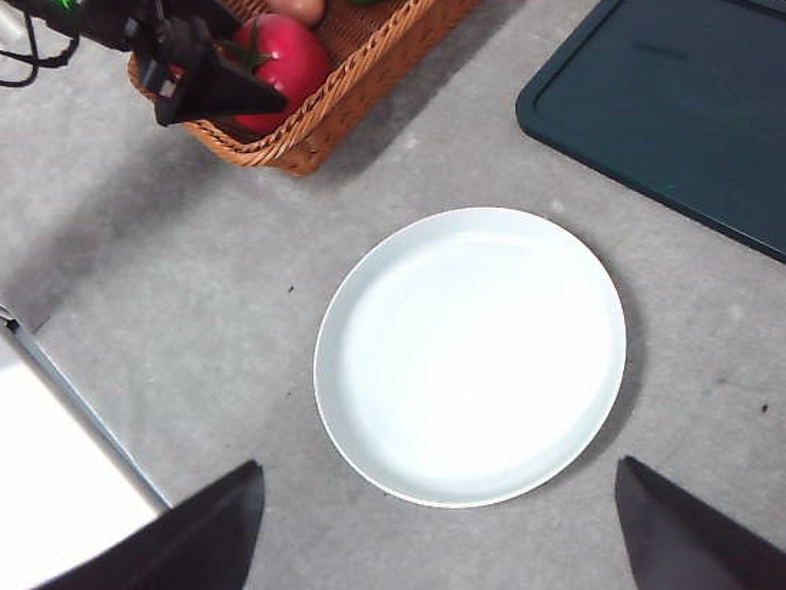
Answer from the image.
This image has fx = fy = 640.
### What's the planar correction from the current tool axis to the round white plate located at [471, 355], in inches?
It's 0.7 in right and 3.3 in down.

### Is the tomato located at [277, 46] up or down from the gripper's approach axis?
In the tool frame, the vertical direction toward the tomato located at [277, 46] is up.

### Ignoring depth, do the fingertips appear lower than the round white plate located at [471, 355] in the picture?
Yes.

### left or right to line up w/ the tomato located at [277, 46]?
Left, that's it.

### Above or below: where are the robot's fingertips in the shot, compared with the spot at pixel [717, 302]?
The robot's fingertips appear below the spot at pixel [717, 302] in the shot.

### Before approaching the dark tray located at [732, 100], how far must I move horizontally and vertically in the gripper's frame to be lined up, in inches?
It's 7.1 in right and 2.2 in up in the gripper's frame.

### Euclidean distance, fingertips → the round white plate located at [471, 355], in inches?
approx 10.3 in

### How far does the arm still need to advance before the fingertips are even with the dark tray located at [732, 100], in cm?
Around 32.1 cm forward.

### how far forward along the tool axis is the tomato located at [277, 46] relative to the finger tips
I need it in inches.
Approximately 15.3 in.

